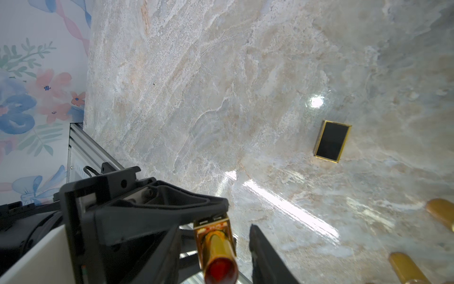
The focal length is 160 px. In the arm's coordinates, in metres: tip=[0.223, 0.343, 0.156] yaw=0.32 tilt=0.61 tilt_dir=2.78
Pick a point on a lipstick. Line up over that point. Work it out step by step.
Lipstick: at (216, 248)
Going straight down, the gripper lands at: (218, 232)
Gap right in the image ≈ 0.007 m
Gap up in the image ≈ 0.002 m
Image right, in the arm's axes = (cos(yaw), sin(yaw)) = (cos(0.32), sin(0.32)) = (0.949, 0.315)
Image up, in the arm's axes = (-sin(yaw), cos(yaw)) = (-0.315, 0.949)
Move = gap right × image right + gap up × image up = 0.007 × (0.949, 0.315) + 0.002 × (-0.315, 0.949) = (0.006, 0.004) m
Target = tip + move = (0.223, 0.343) + (0.006, 0.004) = (0.229, 0.347) m
Length of the move = √(0.006² + 0.004²) = 0.007 m
Lined up to begin with (within 0.02 m)? 0.007 < 0.02, so yes
